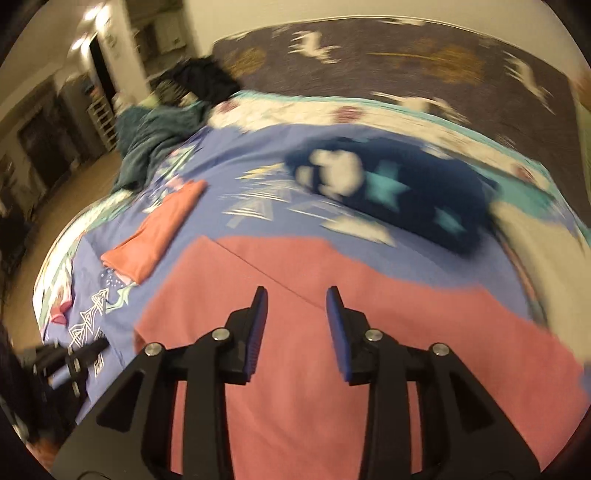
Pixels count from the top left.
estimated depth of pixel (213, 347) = 2.8 inches
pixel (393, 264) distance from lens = 9.1 inches
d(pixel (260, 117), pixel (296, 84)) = 10.1 inches
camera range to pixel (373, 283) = 8.2 inches
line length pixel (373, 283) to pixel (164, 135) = 31.0 inches
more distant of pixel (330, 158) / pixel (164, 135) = Pixel (164, 135)
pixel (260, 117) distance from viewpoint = 27.4 inches
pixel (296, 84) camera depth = 30.7 inches
